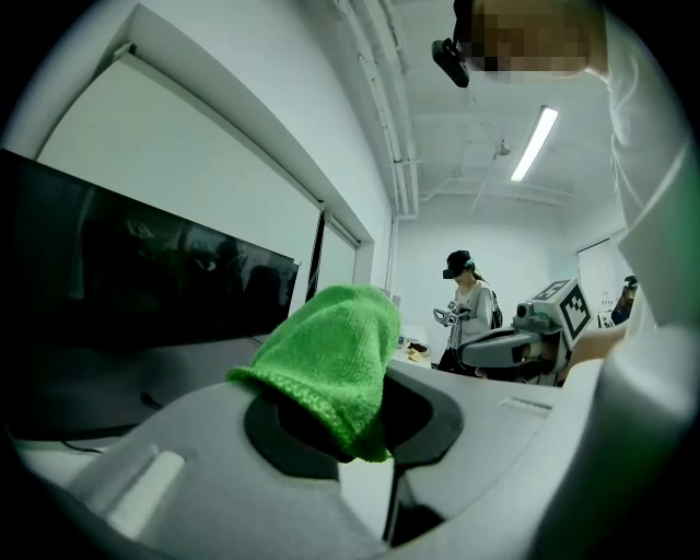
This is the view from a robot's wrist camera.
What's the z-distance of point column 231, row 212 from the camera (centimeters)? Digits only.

53.5

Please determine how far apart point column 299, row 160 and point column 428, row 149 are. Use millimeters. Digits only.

2300

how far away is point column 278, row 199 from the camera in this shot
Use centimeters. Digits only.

74.4

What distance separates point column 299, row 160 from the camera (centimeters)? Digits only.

71.7

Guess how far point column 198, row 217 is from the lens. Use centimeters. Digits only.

42.3

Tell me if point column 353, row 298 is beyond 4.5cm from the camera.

Yes.

